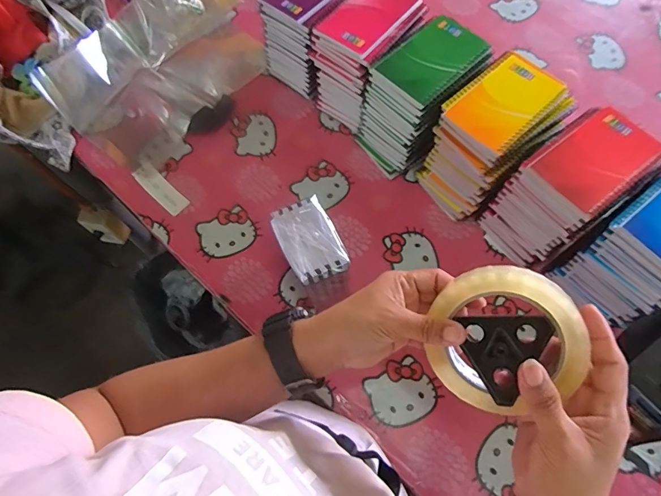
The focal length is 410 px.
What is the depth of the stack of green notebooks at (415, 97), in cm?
56.8
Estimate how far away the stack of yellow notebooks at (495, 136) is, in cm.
53.8
